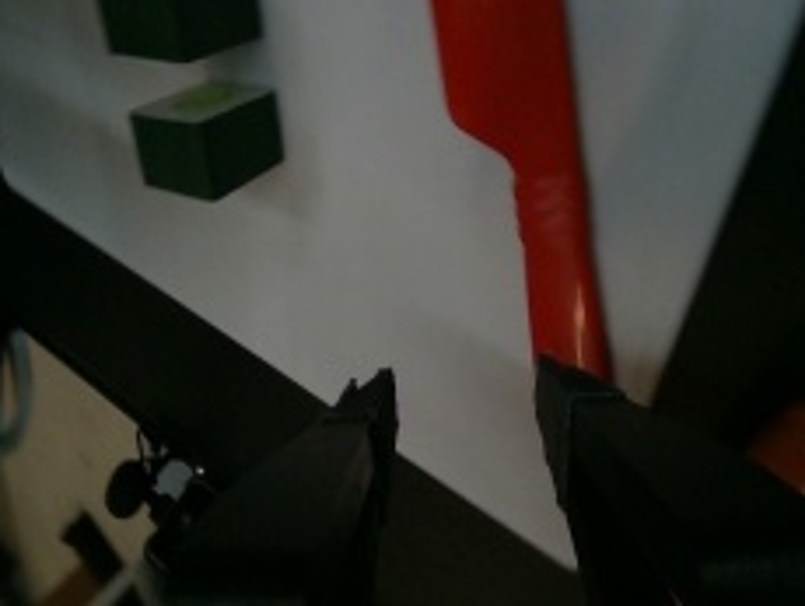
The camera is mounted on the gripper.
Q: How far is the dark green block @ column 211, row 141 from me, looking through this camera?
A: 18.2 cm.
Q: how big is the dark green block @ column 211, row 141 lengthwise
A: 5.0 cm.
